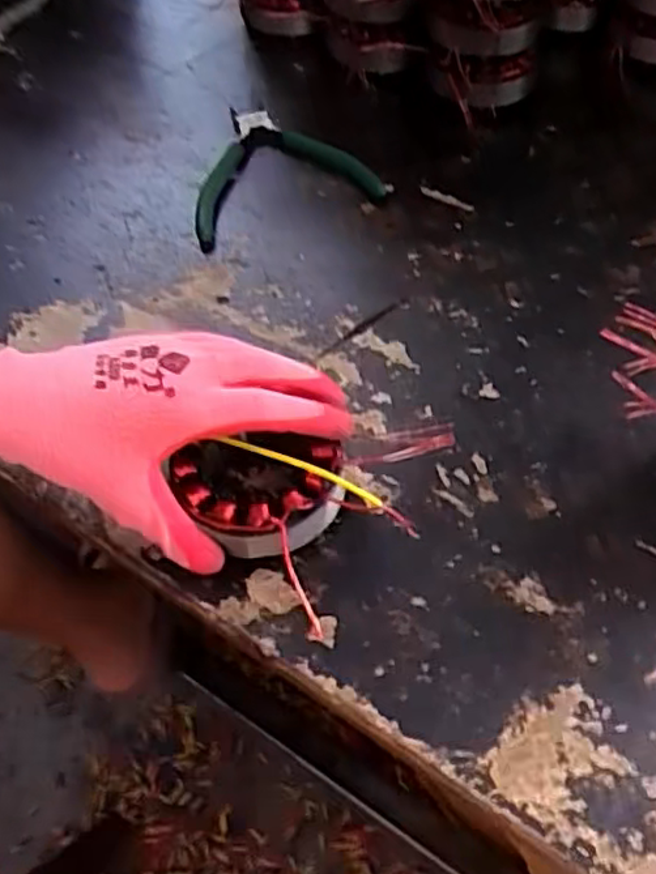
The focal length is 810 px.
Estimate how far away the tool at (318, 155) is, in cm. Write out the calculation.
Edges: (198, 243), (390, 187)
Actual size parallel to the image plane ≈ 14.8 cm
Apparent size = √((390 − 198)² + (243 − 187)²) = 200 px
Depth = focal length × actual size ÷ apparent size = 810 × 14.8 ÷ 200 = 59.9 cm
